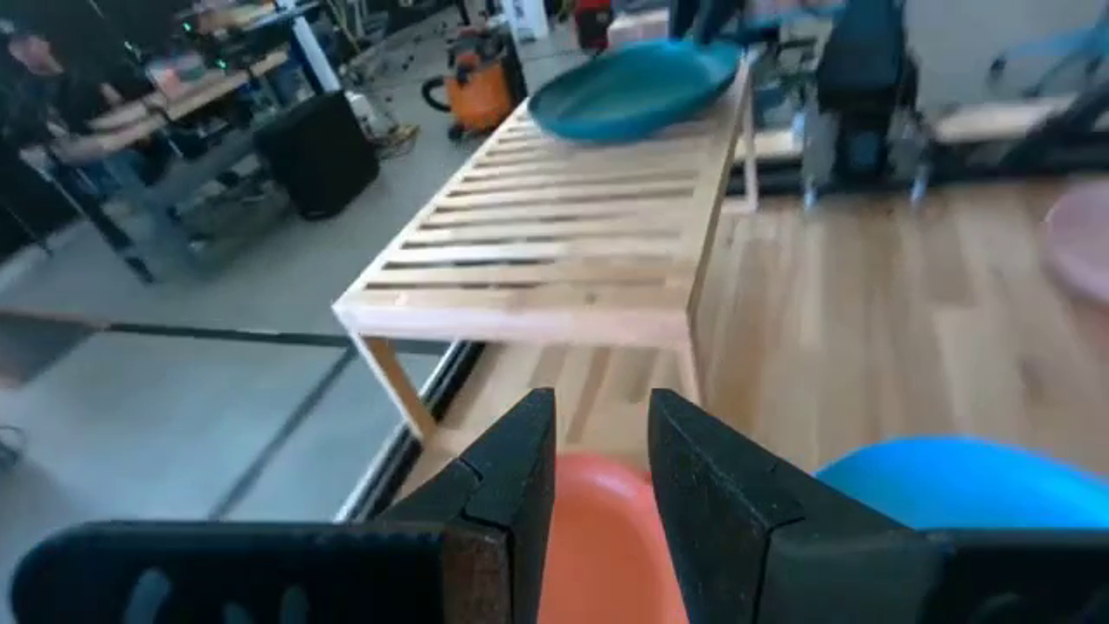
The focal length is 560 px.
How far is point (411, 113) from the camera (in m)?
4.519
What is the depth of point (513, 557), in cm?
5.7
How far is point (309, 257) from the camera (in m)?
3.079
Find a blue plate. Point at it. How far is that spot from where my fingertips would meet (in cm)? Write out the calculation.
Where the fingertips would meet: pixel (610, 415), depth ≈ 11.0 cm
Blue plate: pixel (652, 80), depth ≈ 54.0 cm
Forward = object depth - fingertip depth = 54.0 - 11.0 = 43.0 cm
Right of the fingertips ≈ 8.1 cm
Down from the fingertips ≈ -24.7 cm
Total distance = √(forward² + right² + down²) = √(43.0² + 8.1² + (-24.7)²) = 50.2 cm
